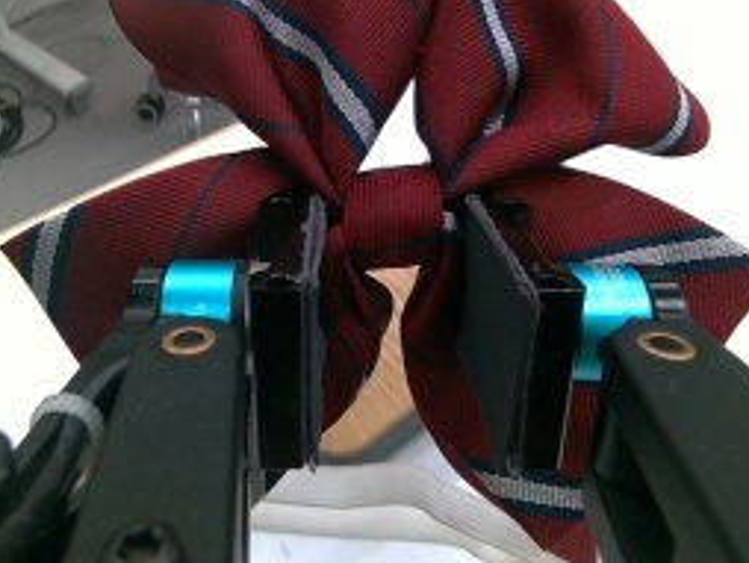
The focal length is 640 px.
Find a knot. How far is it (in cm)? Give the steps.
Location: (393, 198)
Edges: (342, 222), (439, 213)
Apparent size = sqrt((439 - 342)^2 + (222 - 213)^2) = 97 px
Real size ≈ 1.4 cm
Depth = focal length * real size / apparent size = 640 * 1.4 / 97 = 9.2 cm
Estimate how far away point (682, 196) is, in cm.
36.2
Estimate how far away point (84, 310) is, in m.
0.089
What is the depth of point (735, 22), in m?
0.481
